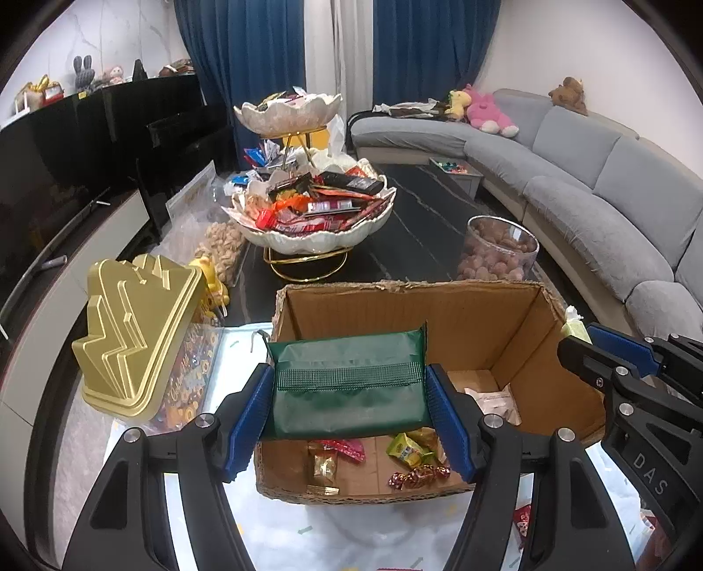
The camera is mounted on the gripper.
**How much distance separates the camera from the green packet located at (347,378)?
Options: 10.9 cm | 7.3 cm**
10.9 cm

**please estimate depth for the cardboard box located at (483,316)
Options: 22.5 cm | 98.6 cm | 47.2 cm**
22.5 cm

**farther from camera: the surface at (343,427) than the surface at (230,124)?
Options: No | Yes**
No

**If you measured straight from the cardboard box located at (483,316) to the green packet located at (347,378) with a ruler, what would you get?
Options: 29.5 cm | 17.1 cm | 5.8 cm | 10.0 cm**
17.1 cm

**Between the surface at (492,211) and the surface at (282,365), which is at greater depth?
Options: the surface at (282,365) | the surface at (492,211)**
the surface at (492,211)

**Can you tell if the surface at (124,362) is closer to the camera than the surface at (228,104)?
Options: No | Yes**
Yes

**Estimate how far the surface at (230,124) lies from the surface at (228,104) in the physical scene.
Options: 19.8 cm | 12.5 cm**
19.8 cm

